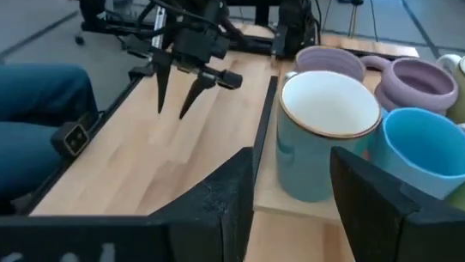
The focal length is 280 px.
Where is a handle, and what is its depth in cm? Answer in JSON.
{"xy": [449, 60], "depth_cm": 36.4}
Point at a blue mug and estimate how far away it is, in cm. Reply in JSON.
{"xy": [422, 149], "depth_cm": 31.2}
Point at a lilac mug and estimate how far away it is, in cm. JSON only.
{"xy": [420, 76], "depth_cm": 35.0}
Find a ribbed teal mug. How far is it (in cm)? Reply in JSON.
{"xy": [329, 116], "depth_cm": 24.5}
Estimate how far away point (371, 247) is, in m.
0.073
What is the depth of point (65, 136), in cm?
46.3
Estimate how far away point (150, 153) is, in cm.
51.6
